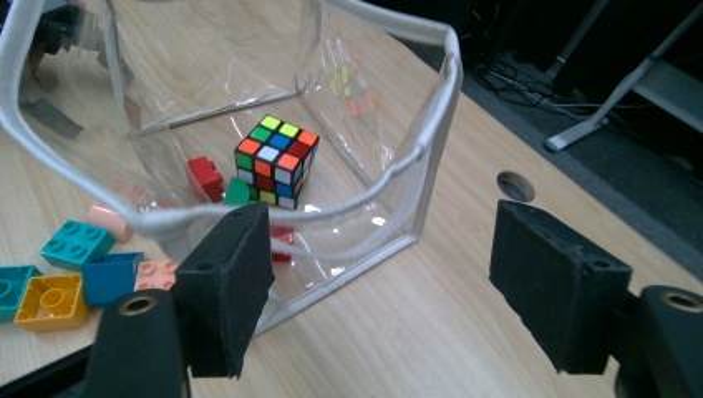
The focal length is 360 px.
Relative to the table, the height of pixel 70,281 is 0.020 m.
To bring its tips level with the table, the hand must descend 0.198 m.
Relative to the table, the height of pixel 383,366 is 0.000 m.
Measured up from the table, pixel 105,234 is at 0.017 m.
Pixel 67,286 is 0.015 m above the table.
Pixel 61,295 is 0.018 m above the table.
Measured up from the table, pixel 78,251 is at 0.020 m.
